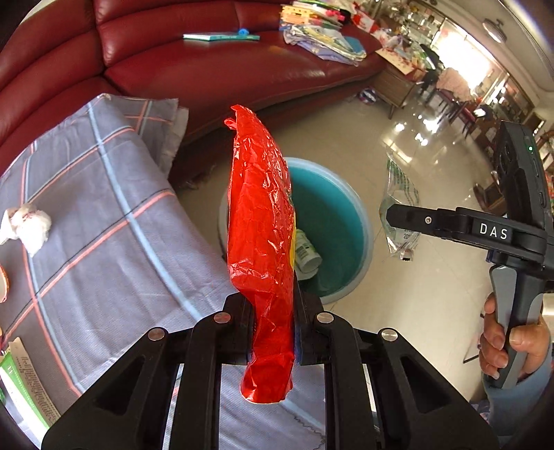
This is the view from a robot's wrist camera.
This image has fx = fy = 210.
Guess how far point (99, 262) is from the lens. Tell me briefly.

I'd say 15.9 cm.

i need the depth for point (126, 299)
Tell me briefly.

About 15.2 cm.

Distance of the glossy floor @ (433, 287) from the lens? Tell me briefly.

The glossy floor @ (433, 287) sits about 78.7 cm away.

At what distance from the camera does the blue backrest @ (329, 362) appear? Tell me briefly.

I can't tell, because I don't see any blue backrest.

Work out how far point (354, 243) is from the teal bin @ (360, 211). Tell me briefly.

roughly 5.4 cm

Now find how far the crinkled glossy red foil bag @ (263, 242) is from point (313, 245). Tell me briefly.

About 41.0 cm apart.

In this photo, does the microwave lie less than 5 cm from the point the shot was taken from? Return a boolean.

The camera can't see the microwave from here.

